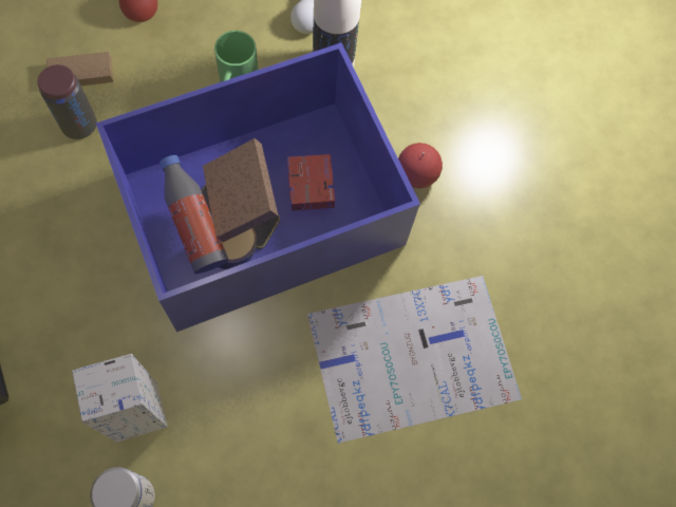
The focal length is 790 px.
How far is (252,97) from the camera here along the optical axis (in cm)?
128.6

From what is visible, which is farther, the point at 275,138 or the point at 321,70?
the point at 275,138

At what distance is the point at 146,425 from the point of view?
45.00 inches

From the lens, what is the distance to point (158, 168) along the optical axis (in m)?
1.353

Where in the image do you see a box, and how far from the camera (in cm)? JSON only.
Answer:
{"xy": [239, 190], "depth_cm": 121.4}

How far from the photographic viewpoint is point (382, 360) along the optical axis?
125.7cm

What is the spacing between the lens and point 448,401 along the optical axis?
123.8 centimetres

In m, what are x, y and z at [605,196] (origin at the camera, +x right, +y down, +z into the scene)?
(0.464, -0.098, 1.375)

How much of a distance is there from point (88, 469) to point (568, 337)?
2.539ft

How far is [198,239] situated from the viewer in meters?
1.192

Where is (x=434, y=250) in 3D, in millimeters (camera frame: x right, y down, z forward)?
(161, -4, 1326)

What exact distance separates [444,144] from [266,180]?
35.9cm

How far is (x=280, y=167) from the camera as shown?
136.4cm

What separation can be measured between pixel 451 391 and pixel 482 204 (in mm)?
329

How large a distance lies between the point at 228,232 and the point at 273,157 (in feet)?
0.727

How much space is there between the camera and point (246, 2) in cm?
148.3

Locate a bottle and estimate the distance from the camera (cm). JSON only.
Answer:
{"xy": [191, 218], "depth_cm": 119.6}
